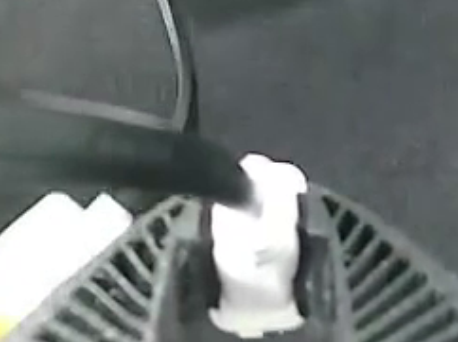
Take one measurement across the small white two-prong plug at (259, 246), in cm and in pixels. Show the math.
True size ~ 1.3 cm
Edge pixels: (213, 245), (300, 247)
Size in the image = sqrt((300 - 213)**2 + (247 - 245)**2) = 87 px
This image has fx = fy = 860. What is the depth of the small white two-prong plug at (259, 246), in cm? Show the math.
Distance from the camera = focal length * true size / size in the image = 860 * 1.3 / 87 = 12.9 cm
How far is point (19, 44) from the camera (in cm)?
27.5
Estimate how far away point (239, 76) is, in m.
0.264
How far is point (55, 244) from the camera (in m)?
0.233
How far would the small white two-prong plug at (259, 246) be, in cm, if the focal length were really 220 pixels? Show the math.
Distance from the camera = focal length * true size / size in the image = 220 * 1.3 / 87 = 3.3 cm
